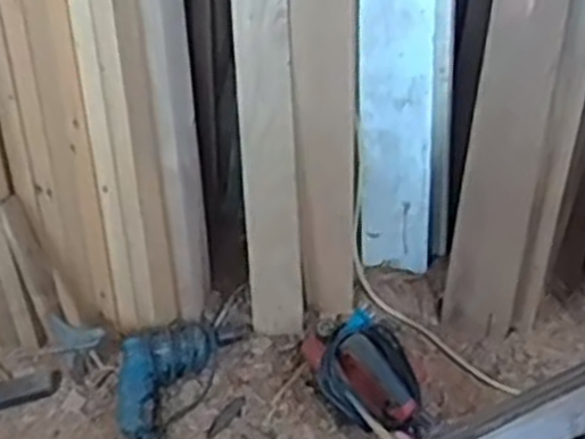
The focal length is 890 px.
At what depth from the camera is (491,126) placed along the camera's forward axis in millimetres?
1512

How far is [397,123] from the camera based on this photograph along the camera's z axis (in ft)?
5.10

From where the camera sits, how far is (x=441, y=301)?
65.96 inches

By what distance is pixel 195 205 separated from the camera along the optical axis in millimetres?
1560

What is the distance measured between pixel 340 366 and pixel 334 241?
231 millimetres

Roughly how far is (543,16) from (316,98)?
1.269ft

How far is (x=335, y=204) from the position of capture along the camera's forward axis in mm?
1568

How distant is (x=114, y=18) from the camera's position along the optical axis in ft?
4.42

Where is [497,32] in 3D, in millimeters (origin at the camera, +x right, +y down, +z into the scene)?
(339, -309, 1457)

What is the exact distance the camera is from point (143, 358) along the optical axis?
1.56 meters

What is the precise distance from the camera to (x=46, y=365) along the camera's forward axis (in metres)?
1.64

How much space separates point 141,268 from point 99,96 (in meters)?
0.34

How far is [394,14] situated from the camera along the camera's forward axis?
145.9 centimetres

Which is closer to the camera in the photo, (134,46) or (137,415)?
(134,46)

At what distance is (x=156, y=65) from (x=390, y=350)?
23.76 inches

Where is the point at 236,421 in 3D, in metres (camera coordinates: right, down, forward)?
(-0.096, 0.344, 1.545)

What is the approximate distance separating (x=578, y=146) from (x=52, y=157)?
88.4 cm

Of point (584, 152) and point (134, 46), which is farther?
point (584, 152)

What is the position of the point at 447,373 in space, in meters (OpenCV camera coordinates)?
(0.269, 0.266, 1.563)

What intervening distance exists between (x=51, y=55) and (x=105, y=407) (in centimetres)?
61.8

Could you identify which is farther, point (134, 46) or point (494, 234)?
point (494, 234)
